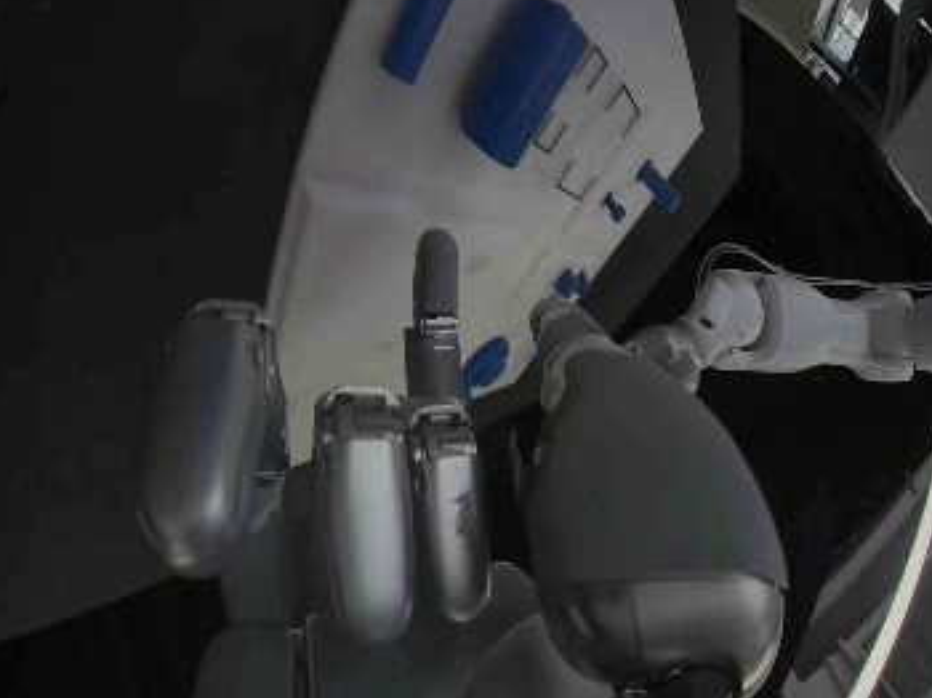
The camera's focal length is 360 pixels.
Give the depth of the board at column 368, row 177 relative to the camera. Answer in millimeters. The camera is separated from the board at column 368, row 177 by 152 mm.
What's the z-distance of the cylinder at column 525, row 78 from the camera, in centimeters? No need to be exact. From the viewpoint of this photo, the cylinder at column 525, row 78 is 13 cm away.
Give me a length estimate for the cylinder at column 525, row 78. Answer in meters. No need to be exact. The overall length of the cylinder at column 525, row 78 works out to 0.06 m.
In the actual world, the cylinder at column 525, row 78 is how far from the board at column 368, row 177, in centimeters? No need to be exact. The cylinder at column 525, row 78 and the board at column 368, row 177 sit about 8 cm from each other.
